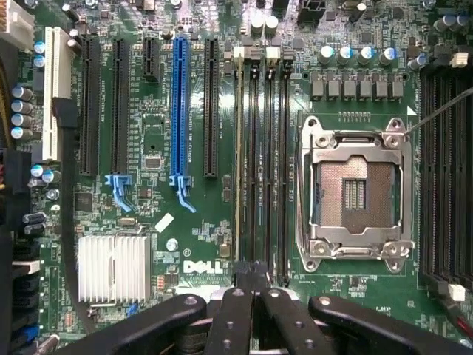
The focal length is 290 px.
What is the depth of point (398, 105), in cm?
19.3
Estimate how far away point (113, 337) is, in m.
0.078
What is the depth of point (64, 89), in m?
0.190
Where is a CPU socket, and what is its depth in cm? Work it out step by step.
Position in the image: (353, 173)
Edge pixels: (355, 258), (356, 130)
Size in pixels = √((356 − 355)² + (258 − 130)²) = 128 px
Real size ≈ 8.3 cm
Depth = focal length × real size ÷ size in pixels = 290 × 8.3 ÷ 128 = 18.8 cm
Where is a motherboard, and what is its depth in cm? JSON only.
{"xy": [205, 138], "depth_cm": 19.0}
